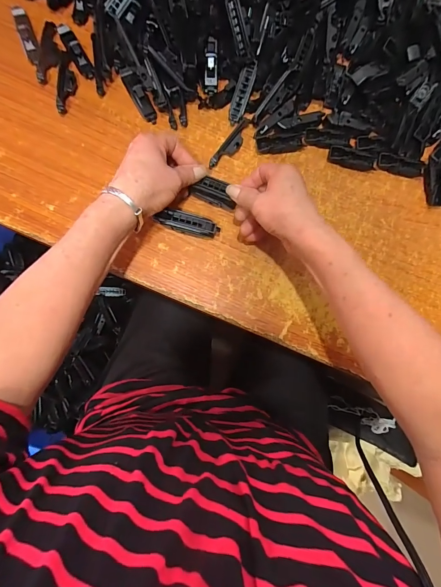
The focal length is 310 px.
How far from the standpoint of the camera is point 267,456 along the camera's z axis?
272mm

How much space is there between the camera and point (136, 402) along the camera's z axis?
42.4 centimetres

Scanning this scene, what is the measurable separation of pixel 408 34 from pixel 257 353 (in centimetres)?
48.9

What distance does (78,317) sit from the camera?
0.289m

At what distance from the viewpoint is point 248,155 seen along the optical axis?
0.416 meters

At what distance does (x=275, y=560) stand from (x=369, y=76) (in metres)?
0.503

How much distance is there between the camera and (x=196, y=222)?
376 millimetres

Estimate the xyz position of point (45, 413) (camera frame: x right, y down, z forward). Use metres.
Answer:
(-0.370, 0.254, 0.653)

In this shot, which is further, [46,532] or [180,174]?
[180,174]

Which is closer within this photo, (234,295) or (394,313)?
(394,313)

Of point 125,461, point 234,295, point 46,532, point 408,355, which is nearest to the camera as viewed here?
point 46,532

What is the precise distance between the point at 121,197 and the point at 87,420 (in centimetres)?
32.0

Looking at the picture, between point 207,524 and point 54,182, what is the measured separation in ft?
1.299

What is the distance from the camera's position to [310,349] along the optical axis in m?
0.389

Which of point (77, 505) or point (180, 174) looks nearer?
point (77, 505)

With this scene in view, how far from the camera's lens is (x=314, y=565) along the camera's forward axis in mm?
180

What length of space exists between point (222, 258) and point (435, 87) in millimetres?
362

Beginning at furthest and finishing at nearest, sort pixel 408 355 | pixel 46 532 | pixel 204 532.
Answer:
pixel 408 355 > pixel 204 532 > pixel 46 532

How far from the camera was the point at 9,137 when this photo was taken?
15.04 inches

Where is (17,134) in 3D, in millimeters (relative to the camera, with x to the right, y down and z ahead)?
(-252, -197, 383)

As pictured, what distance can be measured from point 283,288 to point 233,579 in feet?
0.950

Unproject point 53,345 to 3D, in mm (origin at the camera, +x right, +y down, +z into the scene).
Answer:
(-147, 46, 272)

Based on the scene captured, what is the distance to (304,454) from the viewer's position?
298 mm
